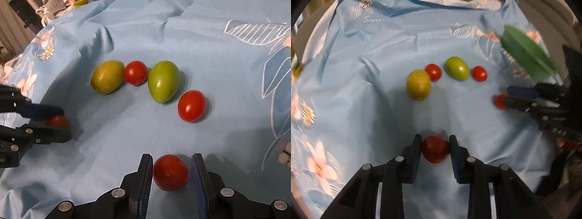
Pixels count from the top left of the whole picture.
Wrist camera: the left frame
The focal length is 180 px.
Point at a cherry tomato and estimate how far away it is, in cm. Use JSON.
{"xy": [136, 72], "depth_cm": 19.5}
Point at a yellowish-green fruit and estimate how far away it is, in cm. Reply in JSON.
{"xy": [107, 77], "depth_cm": 19.0}
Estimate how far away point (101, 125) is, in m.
0.181
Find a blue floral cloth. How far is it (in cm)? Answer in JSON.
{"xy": [231, 52], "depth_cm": 20.6}
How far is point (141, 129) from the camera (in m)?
0.170
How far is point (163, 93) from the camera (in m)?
0.171
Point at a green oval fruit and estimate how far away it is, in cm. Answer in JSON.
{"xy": [163, 81], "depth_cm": 16.9}
